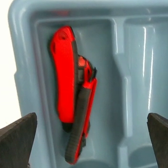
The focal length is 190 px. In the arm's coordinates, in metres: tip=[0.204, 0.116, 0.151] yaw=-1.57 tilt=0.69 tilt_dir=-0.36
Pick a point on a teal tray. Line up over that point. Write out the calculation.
Teal tray: pixel (21, 44)
Spot straight below the gripper: (68, 88)
Error right in the image ≈ -0.054 m
Error up in the image ≈ 0.059 m
Image right, in the arm's axes = (cos(yaw), sin(yaw)) = (cos(-1.57), sin(-1.57)) = (0.001, -1.000)
Image up, in the arm's axes = (-sin(yaw), cos(yaw)) = (1.000, 0.001)
Move = error right · image right + error up · image up = -0.054 · (0.001, -1.000) + 0.059 · (1.000, 0.001) = (0.059, 0.054) m
Target = tip + move = (0.204, 0.116) + (0.059, 0.054) = (0.263, 0.170) m
Length of the move = √(0.059² + 0.054²) = 0.080 m
Lined up to begin with (within 0.02 m)? 0.080 ≥ 0.02, so no
